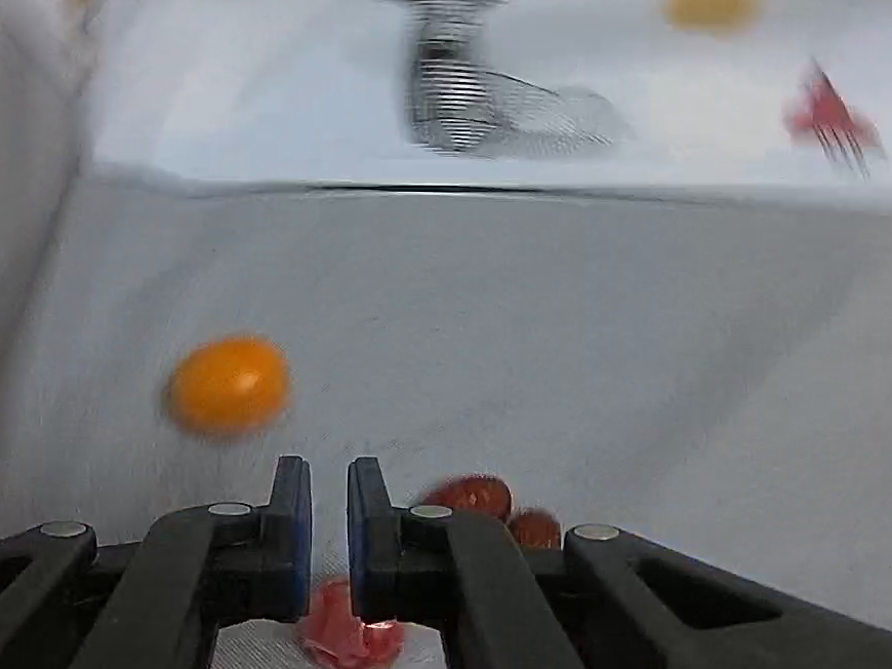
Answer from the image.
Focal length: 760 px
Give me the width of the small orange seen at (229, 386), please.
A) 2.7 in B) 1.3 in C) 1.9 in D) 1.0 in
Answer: C)
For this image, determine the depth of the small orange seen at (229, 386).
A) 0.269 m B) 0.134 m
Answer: A)
